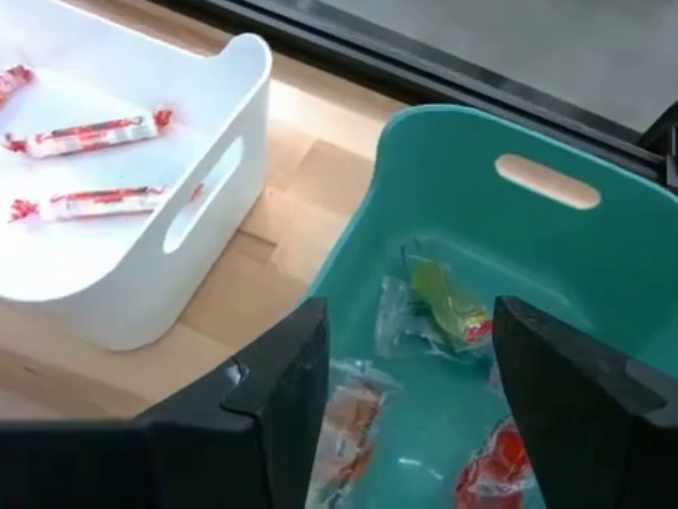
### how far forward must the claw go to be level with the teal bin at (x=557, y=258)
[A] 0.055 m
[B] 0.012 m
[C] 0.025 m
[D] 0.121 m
[D]

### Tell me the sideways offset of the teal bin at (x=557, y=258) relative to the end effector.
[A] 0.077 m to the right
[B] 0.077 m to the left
[A]

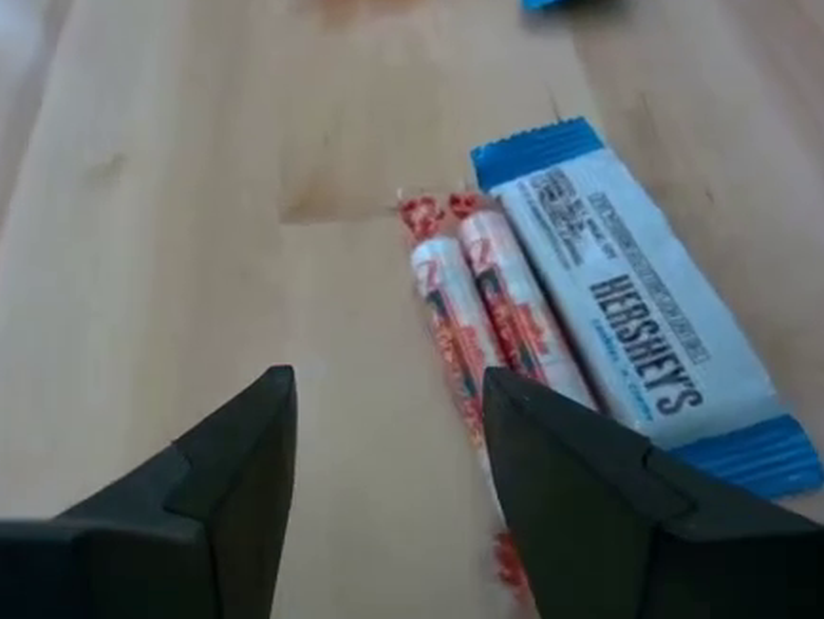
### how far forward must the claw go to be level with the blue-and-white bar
0.019 m

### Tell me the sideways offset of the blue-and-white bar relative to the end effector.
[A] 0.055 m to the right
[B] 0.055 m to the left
[A]

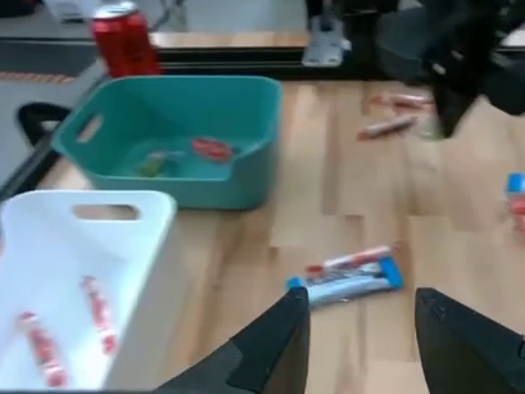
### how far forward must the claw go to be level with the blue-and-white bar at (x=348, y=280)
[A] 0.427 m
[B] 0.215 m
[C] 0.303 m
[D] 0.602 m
[B]

